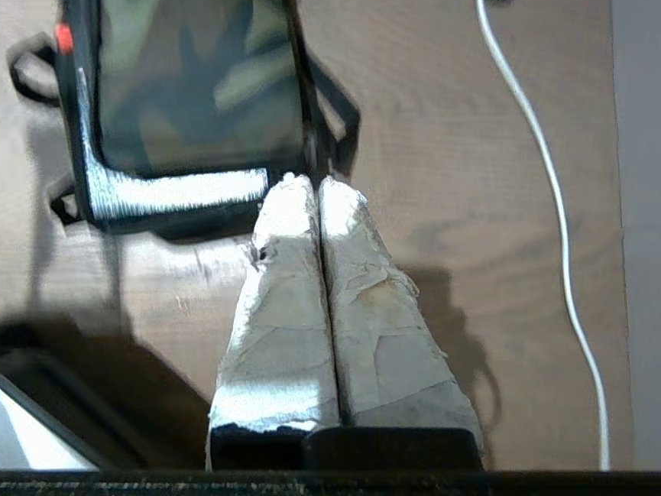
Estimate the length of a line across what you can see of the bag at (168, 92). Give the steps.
Real size ≈ 37.7 cm
Edge pixels: (18, 92), (344, 92)
Size in pixels = 344 - 18 = 326 px
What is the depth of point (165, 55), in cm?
42.1
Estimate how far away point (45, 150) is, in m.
0.608
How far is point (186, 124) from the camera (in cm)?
41.8
